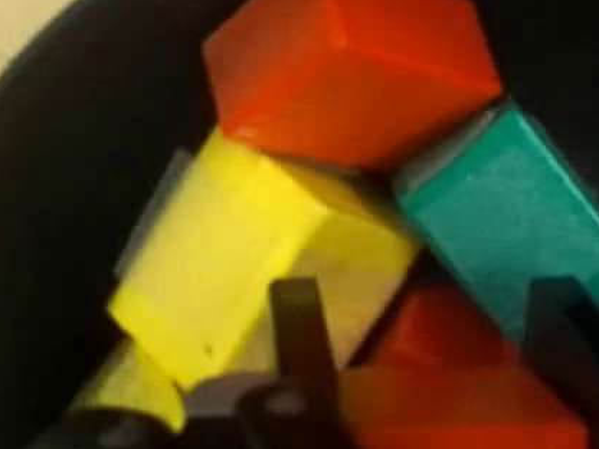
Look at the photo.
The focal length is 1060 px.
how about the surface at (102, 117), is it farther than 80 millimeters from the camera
yes

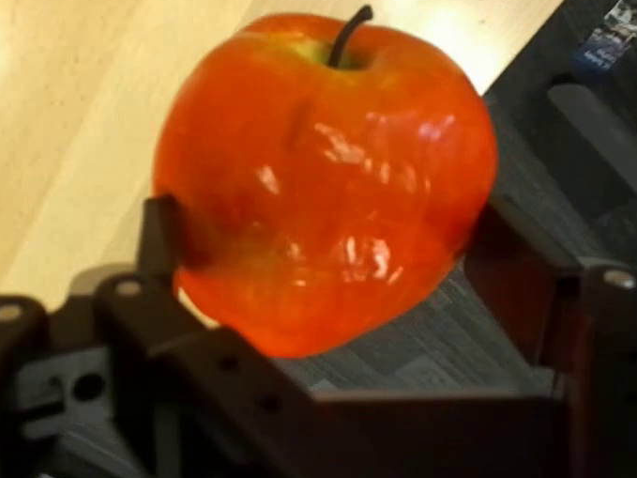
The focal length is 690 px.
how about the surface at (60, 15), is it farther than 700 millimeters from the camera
no

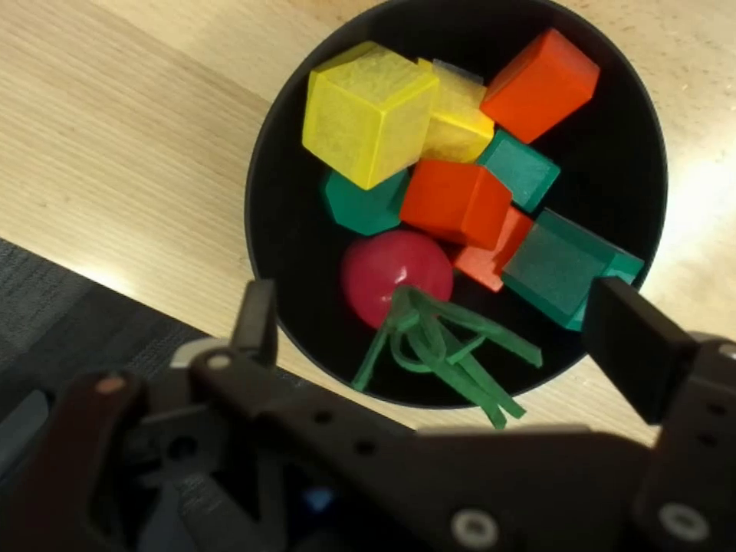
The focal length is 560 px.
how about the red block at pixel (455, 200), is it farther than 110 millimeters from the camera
yes

